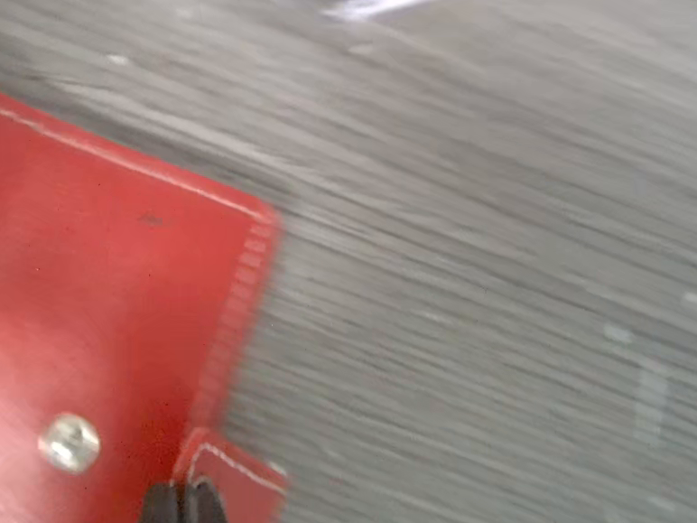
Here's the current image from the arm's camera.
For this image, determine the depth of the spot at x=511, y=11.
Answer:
~5.8 inches
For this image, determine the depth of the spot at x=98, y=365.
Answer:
~4.1 inches
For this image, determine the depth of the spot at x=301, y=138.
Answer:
~5.1 inches
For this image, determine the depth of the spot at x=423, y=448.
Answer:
~5.6 inches
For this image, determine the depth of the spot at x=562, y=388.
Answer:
~6.0 inches
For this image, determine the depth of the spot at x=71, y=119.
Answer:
~4.4 inches
